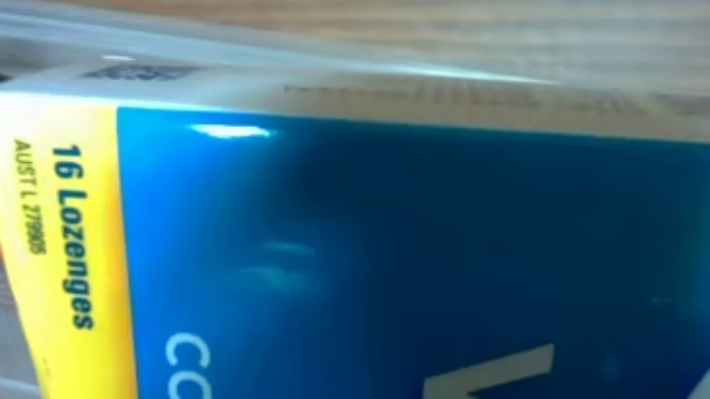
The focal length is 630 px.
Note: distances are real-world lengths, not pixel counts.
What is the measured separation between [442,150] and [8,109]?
3.5 cm

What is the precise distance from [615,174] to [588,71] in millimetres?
216

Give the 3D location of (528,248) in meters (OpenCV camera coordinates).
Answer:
(0.014, 0.004, 0.050)

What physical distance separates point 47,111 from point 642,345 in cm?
5.3

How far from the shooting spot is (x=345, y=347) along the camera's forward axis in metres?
0.06

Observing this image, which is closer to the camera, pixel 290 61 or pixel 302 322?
pixel 302 322

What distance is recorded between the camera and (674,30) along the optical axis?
23.9 cm

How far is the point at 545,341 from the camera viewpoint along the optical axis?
5.2 centimetres

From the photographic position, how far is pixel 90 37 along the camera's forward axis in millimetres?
293

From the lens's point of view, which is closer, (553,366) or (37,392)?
(553,366)

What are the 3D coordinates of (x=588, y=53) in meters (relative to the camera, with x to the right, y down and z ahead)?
(0.092, -0.057, 0.246)

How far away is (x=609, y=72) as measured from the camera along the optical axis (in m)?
0.24

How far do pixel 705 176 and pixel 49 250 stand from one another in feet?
0.18

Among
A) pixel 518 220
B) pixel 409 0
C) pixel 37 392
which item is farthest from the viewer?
pixel 37 392

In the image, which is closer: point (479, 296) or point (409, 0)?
point (479, 296)

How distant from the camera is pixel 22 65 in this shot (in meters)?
0.30

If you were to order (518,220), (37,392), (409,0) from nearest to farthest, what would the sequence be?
(518,220) → (409,0) → (37,392)

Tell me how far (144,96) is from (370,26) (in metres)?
0.22

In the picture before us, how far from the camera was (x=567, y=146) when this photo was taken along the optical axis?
48 mm

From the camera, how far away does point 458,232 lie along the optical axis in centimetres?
5.0

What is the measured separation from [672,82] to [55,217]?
9.48 inches

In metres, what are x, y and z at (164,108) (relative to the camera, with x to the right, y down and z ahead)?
(-0.015, -0.007, 0.052)

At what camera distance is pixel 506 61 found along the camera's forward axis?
0.830 feet
